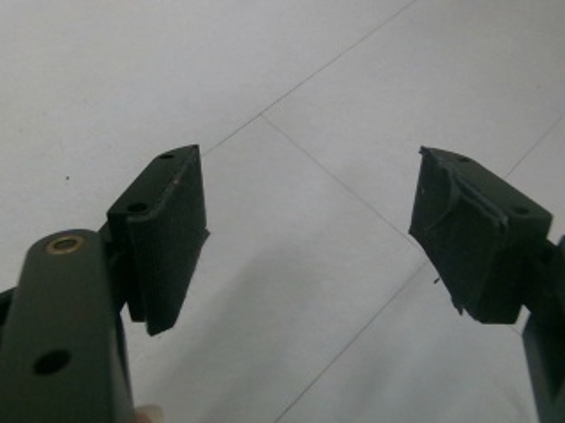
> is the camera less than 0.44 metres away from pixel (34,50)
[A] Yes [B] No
A
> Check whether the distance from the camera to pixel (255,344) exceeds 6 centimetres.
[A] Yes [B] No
A
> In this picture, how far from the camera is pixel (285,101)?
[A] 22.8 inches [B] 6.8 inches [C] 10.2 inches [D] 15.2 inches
B
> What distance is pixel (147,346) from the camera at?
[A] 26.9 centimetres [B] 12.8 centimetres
B
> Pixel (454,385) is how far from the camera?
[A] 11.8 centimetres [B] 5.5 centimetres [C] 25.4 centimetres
A
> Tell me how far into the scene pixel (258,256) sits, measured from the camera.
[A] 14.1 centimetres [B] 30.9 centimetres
A
